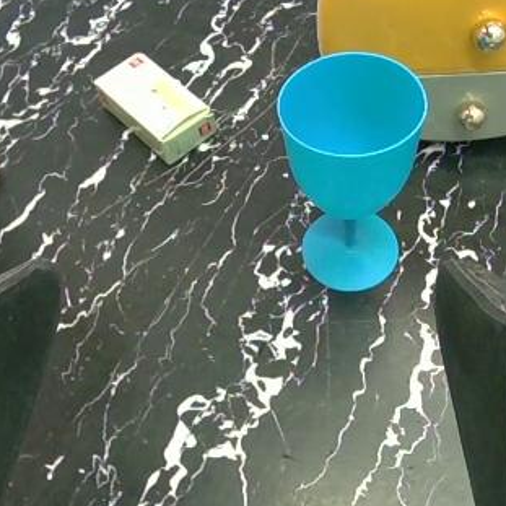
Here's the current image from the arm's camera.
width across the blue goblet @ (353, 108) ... 6.9 centimeters.
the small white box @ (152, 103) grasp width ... 6.0 centimeters.
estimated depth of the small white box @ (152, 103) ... 56.4 centimeters.
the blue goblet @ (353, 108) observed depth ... 41.1 centimeters.
